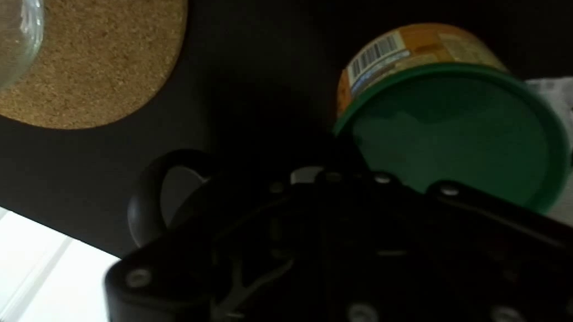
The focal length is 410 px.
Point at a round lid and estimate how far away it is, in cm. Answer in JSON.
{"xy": [455, 128], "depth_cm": 16.2}
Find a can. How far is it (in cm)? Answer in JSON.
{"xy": [424, 46], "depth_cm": 17.2}
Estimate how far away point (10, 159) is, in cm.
29.2
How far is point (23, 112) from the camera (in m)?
0.257
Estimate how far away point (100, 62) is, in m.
0.230
